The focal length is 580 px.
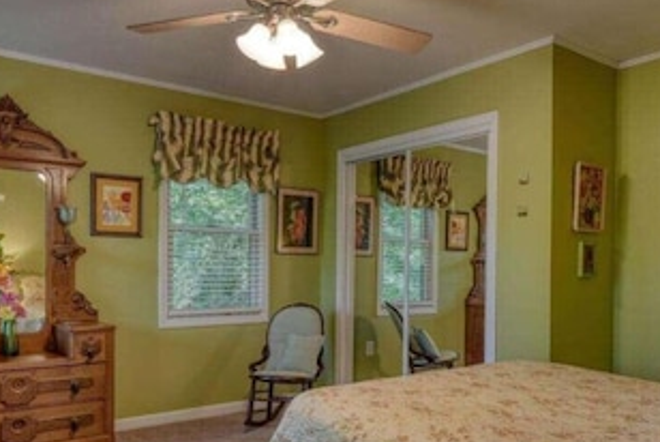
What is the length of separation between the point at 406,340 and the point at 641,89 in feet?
7.58

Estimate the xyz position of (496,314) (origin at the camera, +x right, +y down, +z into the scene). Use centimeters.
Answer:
(106, 60, 363)

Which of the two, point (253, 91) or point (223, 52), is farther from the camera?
point (253, 91)

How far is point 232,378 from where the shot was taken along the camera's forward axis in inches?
185

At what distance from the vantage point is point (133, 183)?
4.35 metres

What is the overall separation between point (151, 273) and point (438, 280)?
214 centimetres

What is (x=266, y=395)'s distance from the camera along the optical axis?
4855 millimetres

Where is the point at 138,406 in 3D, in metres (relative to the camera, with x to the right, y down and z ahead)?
(-1.42, 1.39, 4.25)

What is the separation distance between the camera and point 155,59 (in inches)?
157

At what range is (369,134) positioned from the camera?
4.80m

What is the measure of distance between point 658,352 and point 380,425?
2481 mm

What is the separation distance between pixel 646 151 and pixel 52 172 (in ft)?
12.7

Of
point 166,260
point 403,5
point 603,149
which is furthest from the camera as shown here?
point 166,260

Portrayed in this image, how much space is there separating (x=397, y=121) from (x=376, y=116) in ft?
0.91

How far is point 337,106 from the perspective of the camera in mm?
5049

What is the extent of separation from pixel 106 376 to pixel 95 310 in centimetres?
58

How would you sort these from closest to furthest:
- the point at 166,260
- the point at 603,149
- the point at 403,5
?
the point at 403,5, the point at 603,149, the point at 166,260

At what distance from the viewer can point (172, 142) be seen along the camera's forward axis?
176 inches

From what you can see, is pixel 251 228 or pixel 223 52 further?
pixel 251 228

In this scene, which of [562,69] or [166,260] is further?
[166,260]

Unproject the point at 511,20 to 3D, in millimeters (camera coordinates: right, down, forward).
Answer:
(988, -1073, 3258)

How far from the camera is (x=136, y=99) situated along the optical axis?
14.5 ft

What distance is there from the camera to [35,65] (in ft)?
13.3
